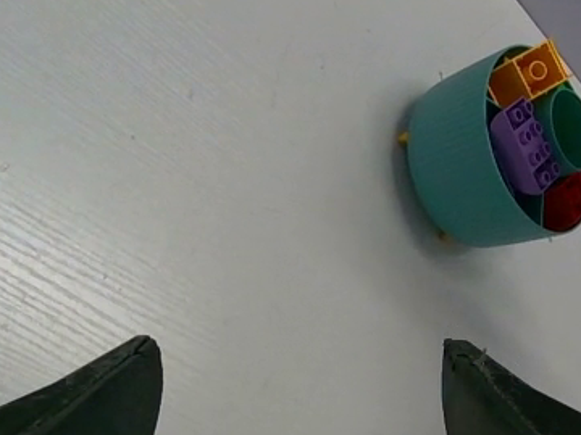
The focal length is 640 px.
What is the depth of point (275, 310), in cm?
42.1
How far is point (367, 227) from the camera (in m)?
0.485
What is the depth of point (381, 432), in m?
0.467
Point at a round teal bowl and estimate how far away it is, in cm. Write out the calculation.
Position in the image: (468, 198)
Edges: (447, 79), (493, 245)
Apparent span = √((493 − 447)² + (245 − 79)²) = 172 px
Physical span ≈ 13.3 cm
Distance = focal length × physical span ÷ apparent span = 640 × 13.3 ÷ 172 = 49.5 cm
